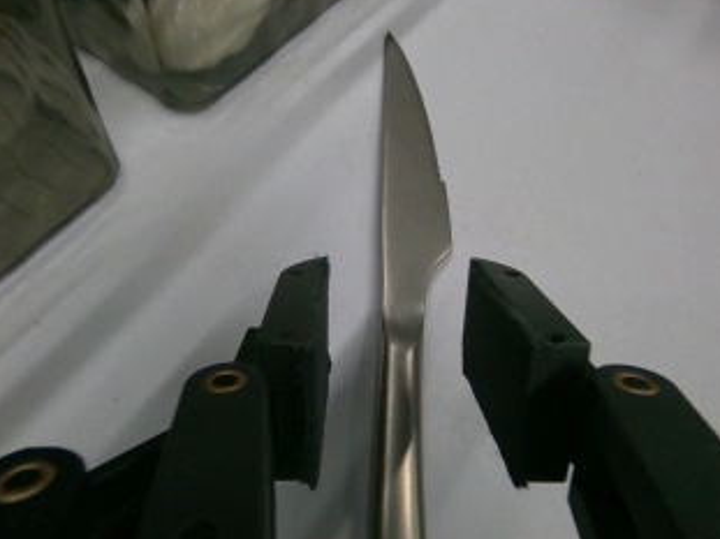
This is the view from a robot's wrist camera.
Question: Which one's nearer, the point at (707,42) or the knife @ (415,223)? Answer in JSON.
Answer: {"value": "knife @ (415,223)"}

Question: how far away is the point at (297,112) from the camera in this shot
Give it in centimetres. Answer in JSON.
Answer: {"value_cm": 16.6}

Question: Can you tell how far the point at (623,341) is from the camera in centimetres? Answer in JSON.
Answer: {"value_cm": 14.5}

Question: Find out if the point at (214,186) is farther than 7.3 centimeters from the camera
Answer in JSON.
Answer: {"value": true}

